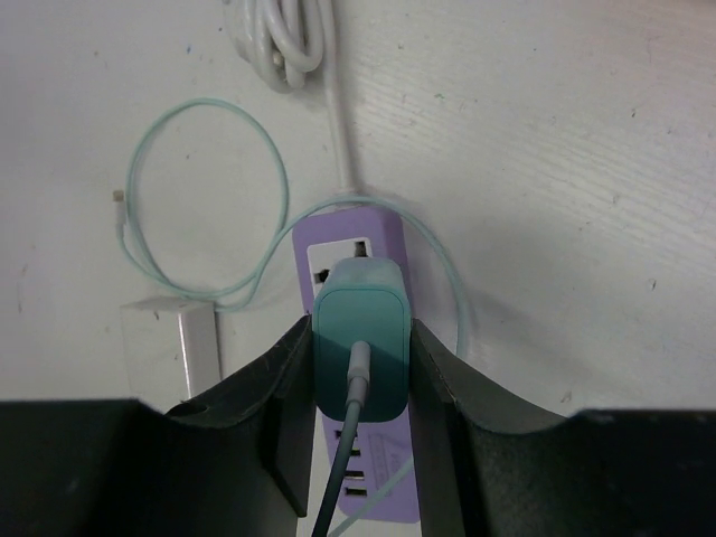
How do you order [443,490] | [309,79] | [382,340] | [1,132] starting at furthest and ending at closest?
[1,132] → [309,79] → [382,340] → [443,490]

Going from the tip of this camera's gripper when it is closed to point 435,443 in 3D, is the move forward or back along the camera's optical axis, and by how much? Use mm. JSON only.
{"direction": "back", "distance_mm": 66}

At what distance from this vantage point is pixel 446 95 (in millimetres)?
215

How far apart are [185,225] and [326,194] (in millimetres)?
102

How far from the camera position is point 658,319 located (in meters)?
0.20

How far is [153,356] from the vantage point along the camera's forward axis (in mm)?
265

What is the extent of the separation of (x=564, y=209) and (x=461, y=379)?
0.471 feet

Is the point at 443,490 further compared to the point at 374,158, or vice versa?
the point at 374,158

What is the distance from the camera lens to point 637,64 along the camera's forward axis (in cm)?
18.6

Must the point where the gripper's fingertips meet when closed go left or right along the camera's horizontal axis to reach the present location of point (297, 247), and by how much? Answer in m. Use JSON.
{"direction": "left", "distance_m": 0.034}

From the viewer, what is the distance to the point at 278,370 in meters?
0.10

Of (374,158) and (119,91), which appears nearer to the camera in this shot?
(374,158)

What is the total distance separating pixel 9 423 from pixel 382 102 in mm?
221

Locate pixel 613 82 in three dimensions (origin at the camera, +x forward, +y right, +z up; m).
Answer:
(0.190, 0.108, 0.084)

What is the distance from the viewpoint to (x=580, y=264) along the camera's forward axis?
204 millimetres

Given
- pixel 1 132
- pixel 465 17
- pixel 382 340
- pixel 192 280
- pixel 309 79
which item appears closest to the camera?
pixel 382 340

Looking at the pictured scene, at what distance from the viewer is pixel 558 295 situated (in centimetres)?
20.9

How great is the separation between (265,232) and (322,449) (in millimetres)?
135

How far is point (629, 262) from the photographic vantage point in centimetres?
19.7

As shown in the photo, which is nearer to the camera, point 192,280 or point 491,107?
point 491,107

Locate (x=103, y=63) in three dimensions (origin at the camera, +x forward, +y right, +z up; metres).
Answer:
(0.290, -0.176, 0.141)

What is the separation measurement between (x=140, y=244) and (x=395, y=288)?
0.775ft

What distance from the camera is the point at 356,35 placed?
22.8cm

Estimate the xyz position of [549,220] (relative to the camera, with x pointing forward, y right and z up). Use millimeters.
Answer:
(206, 86, 26)

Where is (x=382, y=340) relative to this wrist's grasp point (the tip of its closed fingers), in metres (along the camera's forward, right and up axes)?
(-0.022, 0.006, -0.001)

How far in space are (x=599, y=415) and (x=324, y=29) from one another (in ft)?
0.76

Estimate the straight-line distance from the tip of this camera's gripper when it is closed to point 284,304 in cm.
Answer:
12.3
